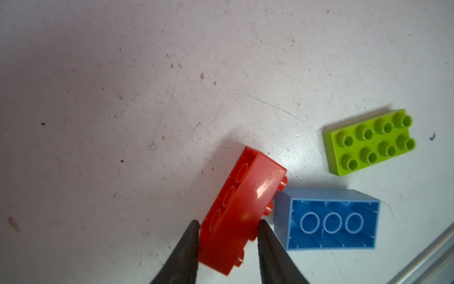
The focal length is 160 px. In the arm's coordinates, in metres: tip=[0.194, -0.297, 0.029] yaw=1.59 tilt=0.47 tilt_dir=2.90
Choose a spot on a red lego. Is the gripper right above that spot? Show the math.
Red lego: at (242, 209)
Spot straight below the gripper: (227, 231)
Offset right in the image ≈ 0.006 m
Offset up in the image ≈ 0.017 m
Image right, in the arm's axes = (cos(yaw), sin(yaw)) = (cos(1.59), sin(1.59)) = (-0.019, 1.000)
Image up, in the arm's axes = (-sin(yaw), cos(yaw)) = (-1.000, -0.019)
Move = offset right * image right + offset up * image up = 0.006 * (-0.019, 1.000) + 0.017 * (-1.000, -0.019) = (-0.017, 0.006) m
New position = tip + move = (0.194, -0.297) + (-0.017, 0.006) = (0.177, -0.291) m
Length of the move = sqrt((-0.017)^2 + 0.006^2) = 0.018 m
Lined up (within 0.02 m)? 0.018 < 0.02, so yes
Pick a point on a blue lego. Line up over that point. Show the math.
Blue lego: at (329, 221)
Spot straight below the gripper: (227, 231)
Offset right in the image ≈ 0.068 m
Offset up in the image ≈ -0.001 m
Image right, in the arm's axes = (cos(yaw), sin(yaw)) = (cos(1.59), sin(1.59)) = (-0.019, 1.000)
Image up, in the arm's axes = (-sin(yaw), cos(yaw)) = (-1.000, -0.019)
Move = offset right * image right + offset up * image up = 0.068 * (-0.019, 1.000) + (-0.001) * (-1.000, -0.019) = (0.000, 0.068) m
New position = tip + move = (0.194, -0.297) + (0.000, 0.068) = (0.194, -0.229) m
Length of the move = sqrt(0.000^2 + 0.068^2) = 0.068 m
Already lined up (within 0.02 m)? 0.068 >= 0.02, so no
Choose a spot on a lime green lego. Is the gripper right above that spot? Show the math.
Lime green lego: at (368, 142)
Spot straight below the gripper: (227, 231)
Offset right in the image ≈ 0.106 m
Offset up in the image ≈ 0.047 m
Image right, in the arm's axes = (cos(yaw), sin(yaw)) = (cos(1.59), sin(1.59)) = (-0.019, 1.000)
Image up, in the arm's axes = (-sin(yaw), cos(yaw)) = (-1.000, -0.019)
Move = offset right * image right + offset up * image up = 0.106 * (-0.019, 1.000) + 0.047 * (-1.000, -0.019) = (-0.049, 0.105) m
New position = tip + move = (0.194, -0.297) + (-0.049, 0.105) = (0.145, -0.192) m
Length of the move = sqrt((-0.049)^2 + 0.105^2) = 0.116 m
Lined up (within 0.02 m)? 0.116 >= 0.02, so no
